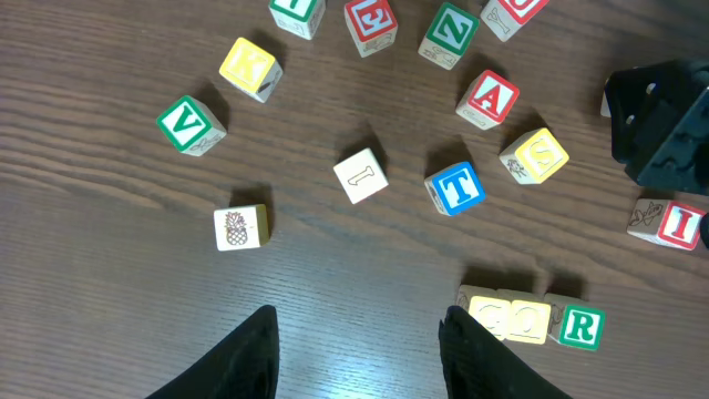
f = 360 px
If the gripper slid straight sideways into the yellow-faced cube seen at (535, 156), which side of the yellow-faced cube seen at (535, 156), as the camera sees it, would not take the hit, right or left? right
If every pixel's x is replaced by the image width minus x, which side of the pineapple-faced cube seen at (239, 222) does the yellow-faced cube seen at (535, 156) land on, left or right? left
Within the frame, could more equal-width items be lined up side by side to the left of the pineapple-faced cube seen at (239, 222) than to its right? no
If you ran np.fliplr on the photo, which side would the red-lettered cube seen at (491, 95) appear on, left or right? left
